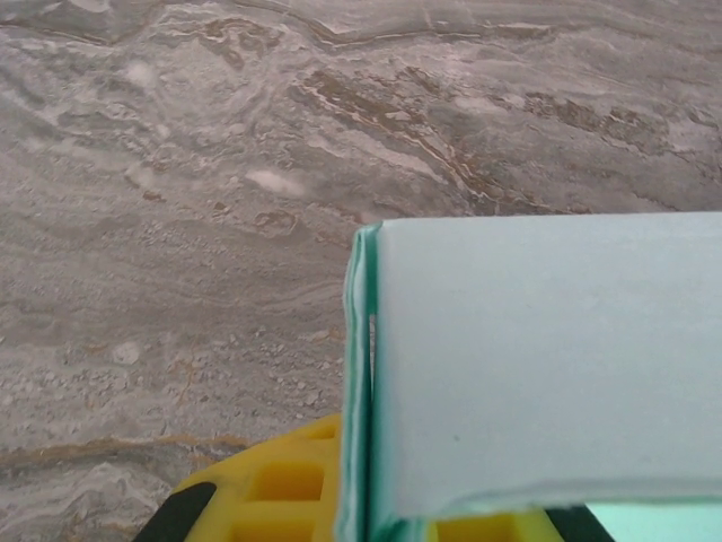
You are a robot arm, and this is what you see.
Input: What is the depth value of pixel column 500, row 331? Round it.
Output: 6 centimetres
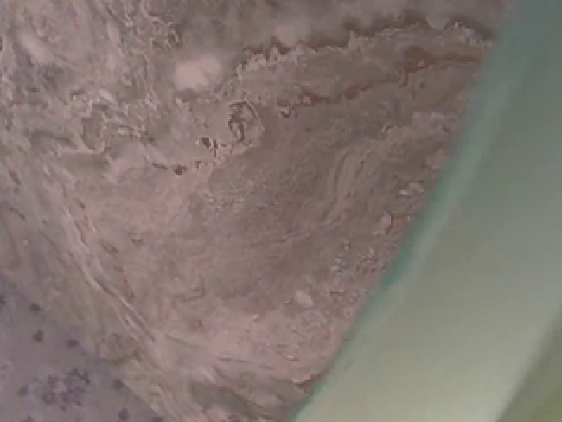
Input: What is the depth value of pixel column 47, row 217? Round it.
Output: 47 centimetres
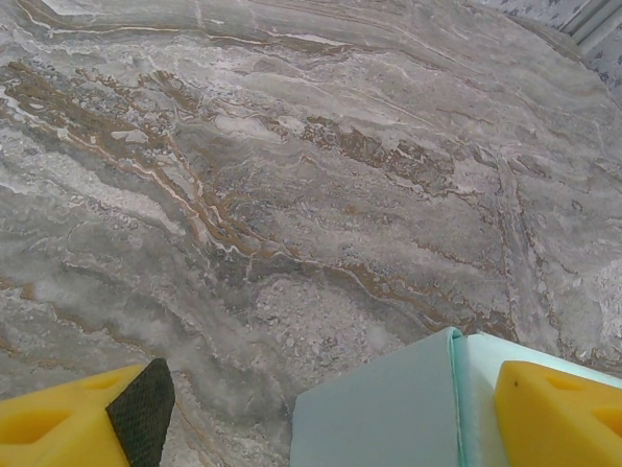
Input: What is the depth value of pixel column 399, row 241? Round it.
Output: 24 centimetres
